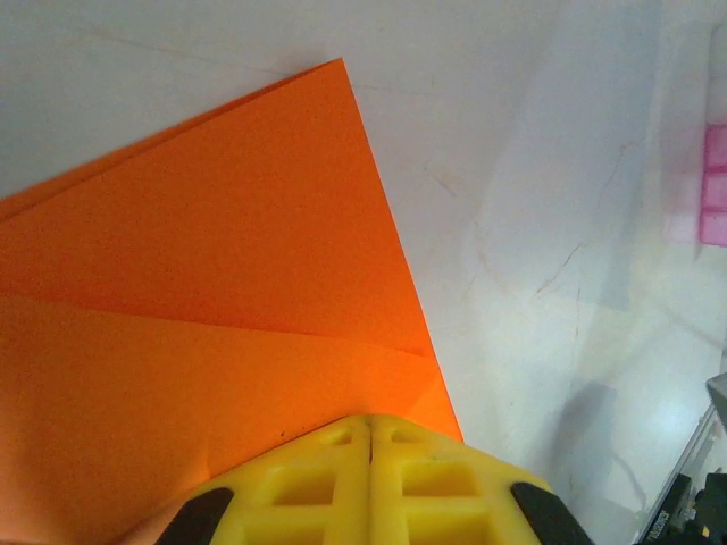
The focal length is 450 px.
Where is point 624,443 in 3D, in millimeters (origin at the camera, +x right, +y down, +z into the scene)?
(151, 100, 257)

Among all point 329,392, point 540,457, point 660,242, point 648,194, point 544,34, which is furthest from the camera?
point 660,242

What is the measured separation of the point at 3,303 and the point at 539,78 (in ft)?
0.43

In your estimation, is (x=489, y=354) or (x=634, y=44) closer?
(x=489, y=354)

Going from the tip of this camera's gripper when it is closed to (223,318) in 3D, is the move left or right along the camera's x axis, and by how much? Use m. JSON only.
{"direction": "left", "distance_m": 0.022}

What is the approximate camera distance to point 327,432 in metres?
0.08

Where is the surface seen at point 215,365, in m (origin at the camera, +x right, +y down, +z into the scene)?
(-0.022, 0.014, 0.066)

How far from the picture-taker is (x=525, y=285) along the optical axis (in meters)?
0.14

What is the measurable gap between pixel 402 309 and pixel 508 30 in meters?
0.08

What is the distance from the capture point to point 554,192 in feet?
0.47

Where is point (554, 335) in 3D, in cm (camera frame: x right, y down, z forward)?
(6.9, 2.3, 16.0)

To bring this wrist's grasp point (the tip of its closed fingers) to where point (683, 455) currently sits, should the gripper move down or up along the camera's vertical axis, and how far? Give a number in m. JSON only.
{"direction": "down", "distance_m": 0.139}

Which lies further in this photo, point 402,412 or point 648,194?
point 648,194

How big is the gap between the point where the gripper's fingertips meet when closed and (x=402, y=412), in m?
0.009

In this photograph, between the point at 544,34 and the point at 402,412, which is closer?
the point at 402,412

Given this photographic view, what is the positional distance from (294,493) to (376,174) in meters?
0.06

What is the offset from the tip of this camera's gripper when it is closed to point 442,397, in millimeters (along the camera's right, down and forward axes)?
(17, -5, 14)

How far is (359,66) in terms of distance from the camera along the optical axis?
8.0cm

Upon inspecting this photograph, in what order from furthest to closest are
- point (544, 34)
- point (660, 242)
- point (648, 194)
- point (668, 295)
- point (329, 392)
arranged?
point (668, 295) > point (660, 242) > point (648, 194) > point (544, 34) > point (329, 392)

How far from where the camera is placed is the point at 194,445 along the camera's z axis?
6.5cm

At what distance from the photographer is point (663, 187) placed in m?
0.23

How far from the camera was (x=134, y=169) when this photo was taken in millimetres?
56

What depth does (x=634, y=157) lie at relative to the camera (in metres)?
0.19

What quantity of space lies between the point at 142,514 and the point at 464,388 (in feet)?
0.28

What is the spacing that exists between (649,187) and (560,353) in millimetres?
107

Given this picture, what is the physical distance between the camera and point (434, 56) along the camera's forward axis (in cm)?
9.3

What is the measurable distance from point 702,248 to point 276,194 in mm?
373
